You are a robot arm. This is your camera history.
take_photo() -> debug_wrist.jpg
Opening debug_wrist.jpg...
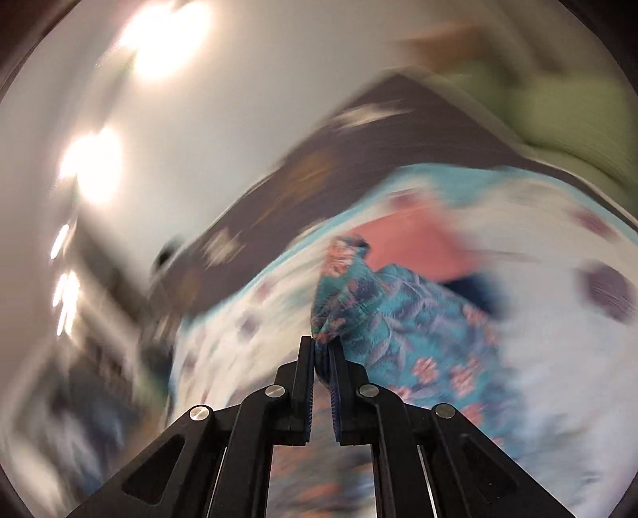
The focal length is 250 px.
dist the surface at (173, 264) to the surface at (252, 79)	118.3 cm
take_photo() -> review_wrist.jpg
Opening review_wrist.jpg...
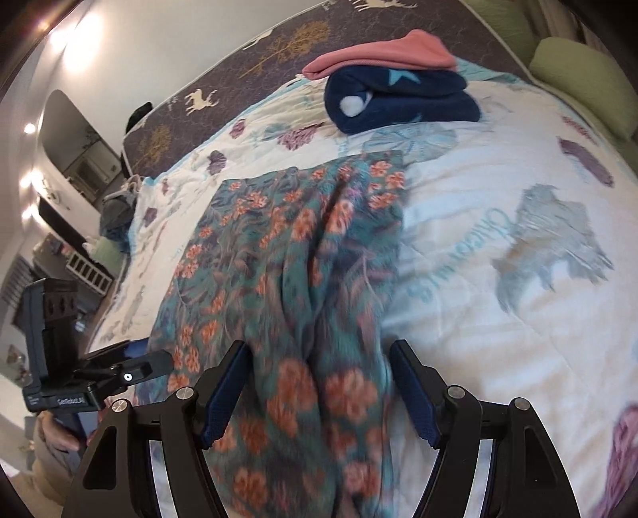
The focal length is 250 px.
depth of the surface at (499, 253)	11.4 cm
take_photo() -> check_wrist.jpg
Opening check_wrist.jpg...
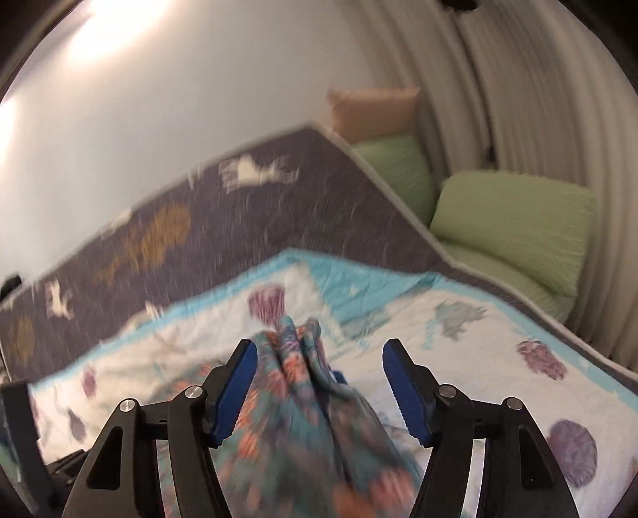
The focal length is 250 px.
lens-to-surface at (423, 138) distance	89.2 cm
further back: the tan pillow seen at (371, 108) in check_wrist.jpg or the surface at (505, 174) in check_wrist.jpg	the tan pillow seen at (371, 108) in check_wrist.jpg
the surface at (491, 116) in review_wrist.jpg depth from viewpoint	22.1 cm
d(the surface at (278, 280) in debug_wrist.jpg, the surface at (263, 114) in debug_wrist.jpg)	88.3 cm
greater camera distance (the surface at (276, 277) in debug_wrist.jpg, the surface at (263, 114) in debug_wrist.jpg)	the surface at (263, 114) in debug_wrist.jpg
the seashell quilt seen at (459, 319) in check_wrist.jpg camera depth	36.3 cm
